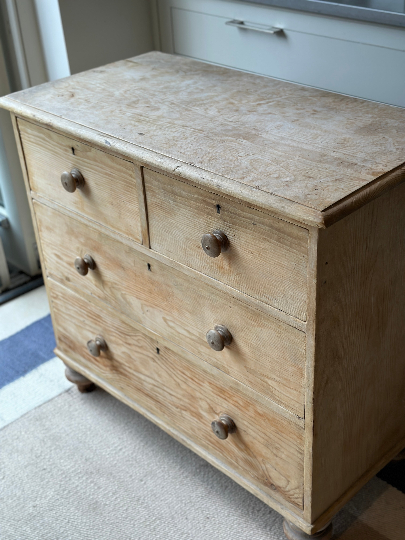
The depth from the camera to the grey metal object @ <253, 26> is 2.67 metres.
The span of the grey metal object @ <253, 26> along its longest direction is 0.16 metres.
